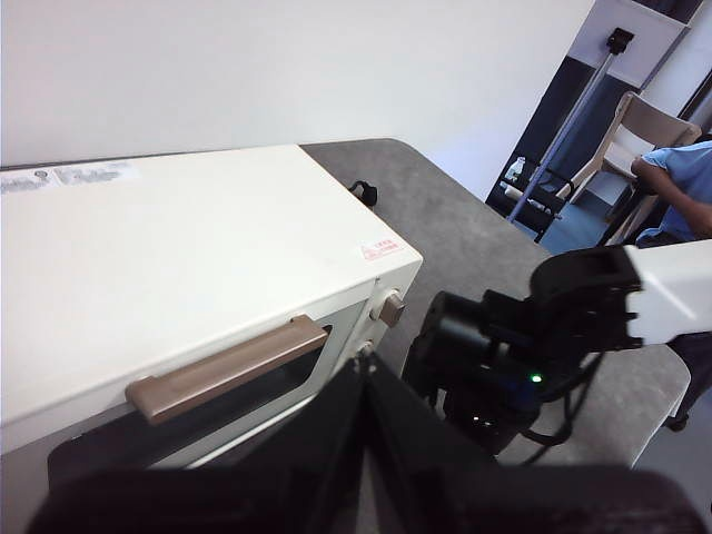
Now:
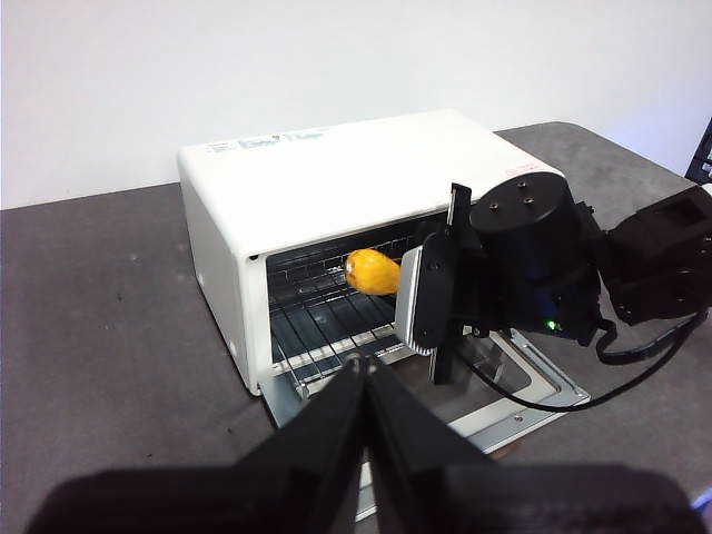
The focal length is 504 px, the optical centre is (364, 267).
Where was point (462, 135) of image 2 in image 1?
[309, 188]
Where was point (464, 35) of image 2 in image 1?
[305, 36]
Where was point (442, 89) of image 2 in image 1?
[276, 92]
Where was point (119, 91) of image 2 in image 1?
out of view
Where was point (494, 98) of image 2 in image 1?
[331, 108]
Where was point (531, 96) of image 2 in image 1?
[368, 110]
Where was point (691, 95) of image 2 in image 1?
[503, 124]
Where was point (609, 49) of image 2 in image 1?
[442, 73]
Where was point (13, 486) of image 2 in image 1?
out of view
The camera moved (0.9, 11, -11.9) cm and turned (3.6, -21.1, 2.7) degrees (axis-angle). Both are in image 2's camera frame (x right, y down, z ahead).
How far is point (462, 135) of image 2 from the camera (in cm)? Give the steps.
Same point in image 1: (309, 188)
Lens distortion: small
With the camera's turn undone = (309, 188) rotated by (-3.6, 21.1, -2.7) degrees = (494, 217)
Disparity in y = 217 - 135 = 82 px
Pixels from centre = 217 - 267 = -50 px
Depth = (focal length * move down - pixels from centre * move ahead) / disparity = (504 * 11 - (-50) * (-11.9)) / 82 = (5544 - 595) / 82 = 4949 / 82 = 60.4 cm
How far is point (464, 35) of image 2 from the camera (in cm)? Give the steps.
Same point in image 1: (305, 36)
Lens distortion: small
With the camera's turn undone = (305, 36) rotated by (-3.6, 21.1, -2.7) degrees = (482, 68)
Disparity in y = 68 - 35 = 33 px
Pixels from centre = 68 - 267 = -199 px
Depth = (focal length * move down - pixels from centre * move ahead) / disparity = (504 * 11 - (-199) * (-11.9)) / 33 = (5544 - 2368.1) / 33 = 3175.9 / 33 = 96.2 cm
